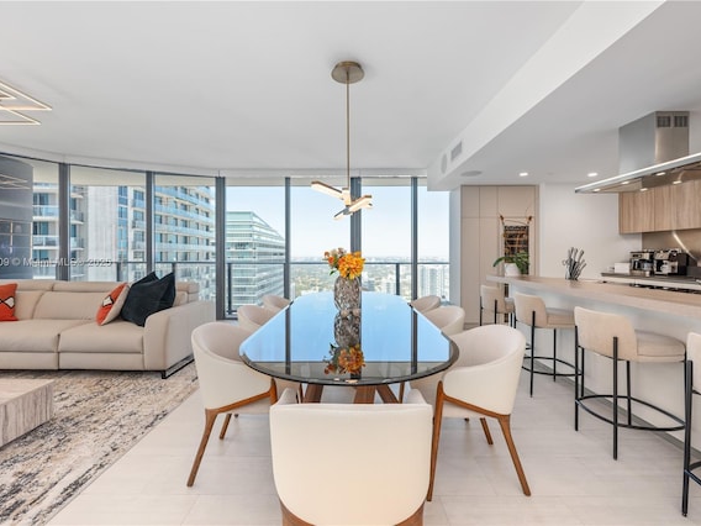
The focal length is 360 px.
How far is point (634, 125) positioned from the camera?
111 inches

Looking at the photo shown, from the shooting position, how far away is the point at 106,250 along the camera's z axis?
5601 mm

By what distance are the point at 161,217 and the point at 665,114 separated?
634cm

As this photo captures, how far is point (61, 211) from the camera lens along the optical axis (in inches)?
207

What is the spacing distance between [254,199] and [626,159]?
5.02 metres

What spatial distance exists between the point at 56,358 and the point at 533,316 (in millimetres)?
4247

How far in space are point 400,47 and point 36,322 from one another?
417 centimetres

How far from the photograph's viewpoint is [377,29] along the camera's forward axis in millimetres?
2235

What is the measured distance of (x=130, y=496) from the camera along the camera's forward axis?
1.74 meters

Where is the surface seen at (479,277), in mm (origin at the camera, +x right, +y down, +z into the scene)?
(1979, 217, 5534)

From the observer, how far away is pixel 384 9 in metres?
2.06

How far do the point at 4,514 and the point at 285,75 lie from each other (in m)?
3.05

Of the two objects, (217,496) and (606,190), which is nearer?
(217,496)

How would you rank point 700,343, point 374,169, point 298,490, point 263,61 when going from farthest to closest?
point 374,169 → point 263,61 → point 700,343 → point 298,490

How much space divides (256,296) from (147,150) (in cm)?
279

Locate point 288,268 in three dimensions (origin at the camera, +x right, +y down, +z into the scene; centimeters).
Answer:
(-106, 9, 608)

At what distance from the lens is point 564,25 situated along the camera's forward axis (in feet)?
7.10

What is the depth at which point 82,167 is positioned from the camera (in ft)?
17.9

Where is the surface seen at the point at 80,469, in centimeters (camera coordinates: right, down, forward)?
(-146, 112, 194)

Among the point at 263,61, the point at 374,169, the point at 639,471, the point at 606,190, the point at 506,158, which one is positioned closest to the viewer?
the point at 639,471

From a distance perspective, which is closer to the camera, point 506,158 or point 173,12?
point 173,12

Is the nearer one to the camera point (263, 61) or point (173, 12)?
point (173, 12)

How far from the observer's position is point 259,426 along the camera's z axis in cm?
242
